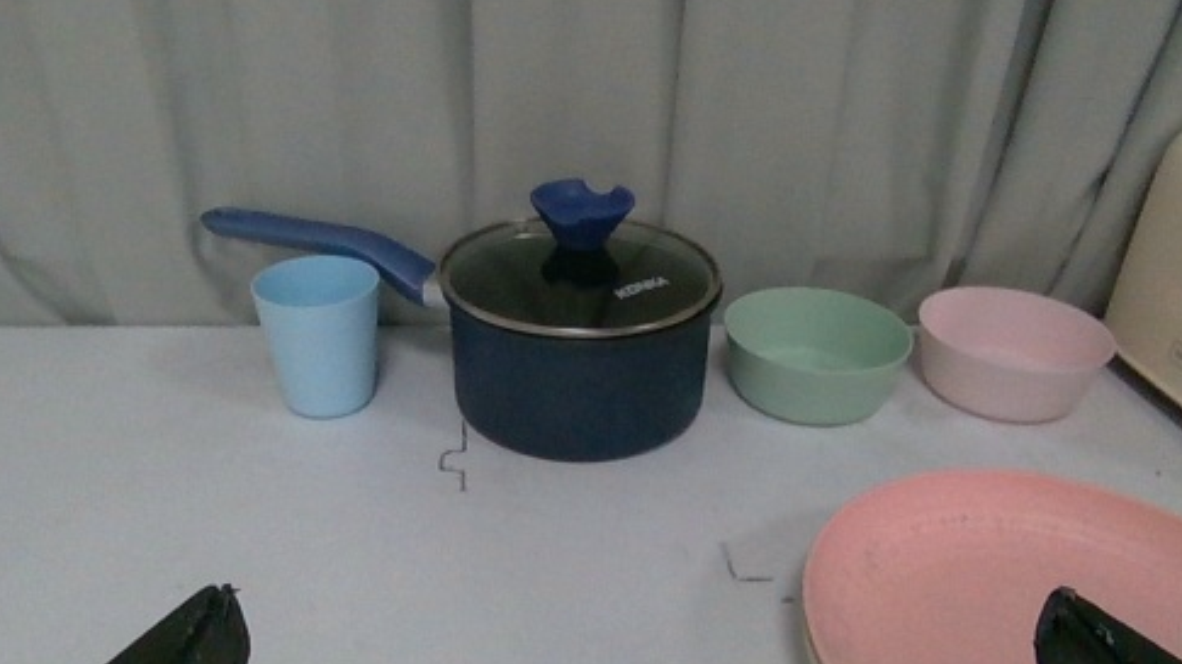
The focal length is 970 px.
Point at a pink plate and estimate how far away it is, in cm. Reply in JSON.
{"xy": [935, 570], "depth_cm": 46.9}
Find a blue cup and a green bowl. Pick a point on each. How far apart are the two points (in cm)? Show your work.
Blue cup: at (314, 297), depth ≈ 61.4 cm
Green bowl: at (837, 334), depth ≈ 66.2 cm
Gap in the image plane ≈ 34.6 cm
Depth gap = 66.2 − 61.4 = 4.8 cm
Total distance = √(gap in the image plane² + depth gap²) = √(34.6² + 4.8²) = 34.9 cm
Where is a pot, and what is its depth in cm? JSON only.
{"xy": [550, 383], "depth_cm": 53.8}
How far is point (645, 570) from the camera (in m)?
0.490
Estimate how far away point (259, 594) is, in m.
0.476
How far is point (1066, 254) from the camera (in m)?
0.679
